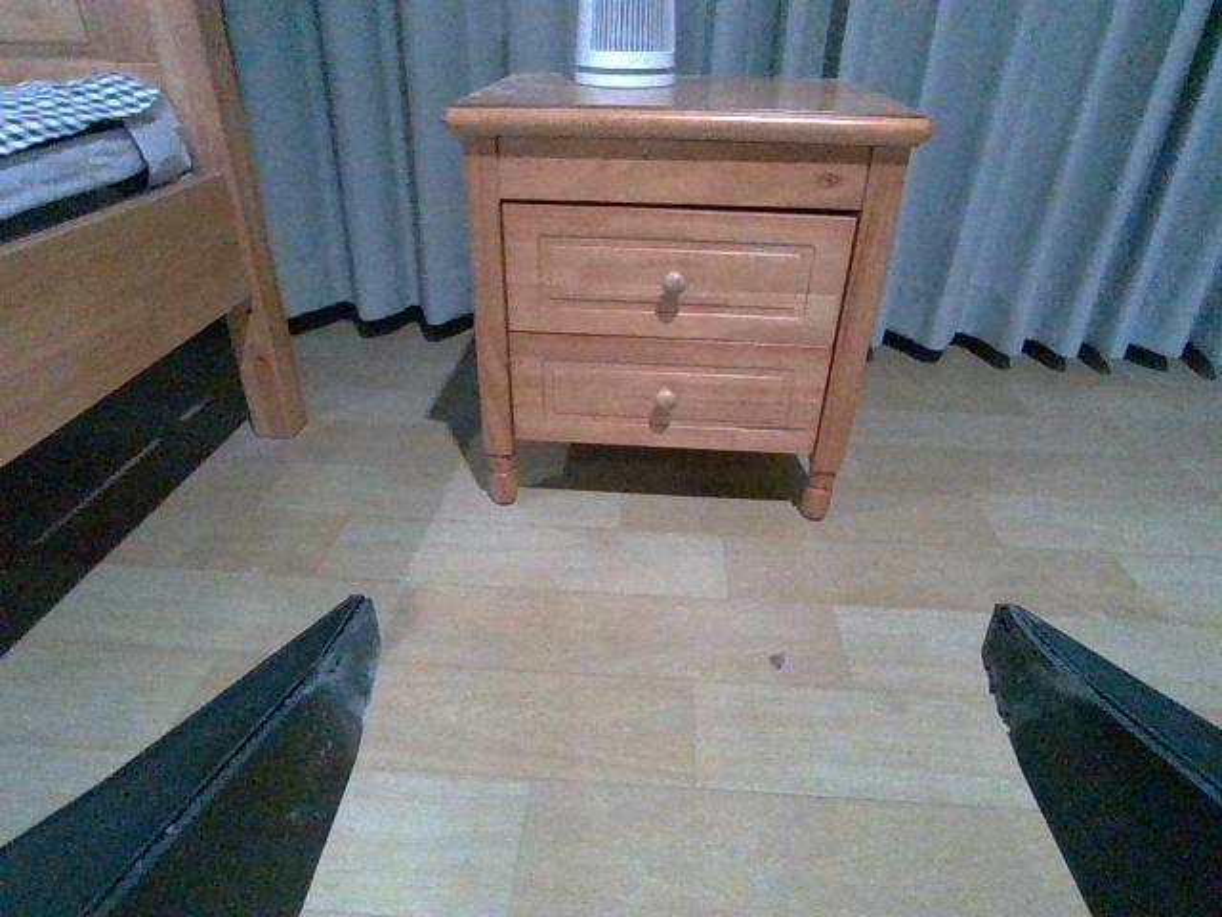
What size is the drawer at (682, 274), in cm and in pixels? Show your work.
True size ≈ 36.0 cm
Endpoints: (506, 267), (844, 281)
Size in pixels = √((844 - 506)² + (281 - 267)²) = 338 px
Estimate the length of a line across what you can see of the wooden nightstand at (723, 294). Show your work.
True size ≈ 42.2 cm
Endpoints: (476, 281), (875, 302)
Size in pixels = √((875 - 476)² + (302 - 281)²) = 400 px
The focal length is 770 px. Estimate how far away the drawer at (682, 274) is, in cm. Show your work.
Depth = focal length · true size / size in pixels = 770 · 36.0 / 338 = 82.0 cm
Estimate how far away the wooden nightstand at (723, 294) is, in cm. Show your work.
Depth = focal length · true size / size in pixels = 770 · 42.2 / 400 = 81.2 cm
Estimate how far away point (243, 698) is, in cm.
7.8
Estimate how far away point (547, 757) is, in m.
0.67
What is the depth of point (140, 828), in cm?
6.2
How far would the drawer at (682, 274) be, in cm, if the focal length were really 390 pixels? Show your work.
Depth = focal length · true size / size in pixels = 390 · 36.0 / 338 = 41.5 cm
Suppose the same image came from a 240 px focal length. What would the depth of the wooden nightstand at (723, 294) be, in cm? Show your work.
Depth = focal length · true size / size in pixels = 240 · 42.2 / 400 = 25.3 cm
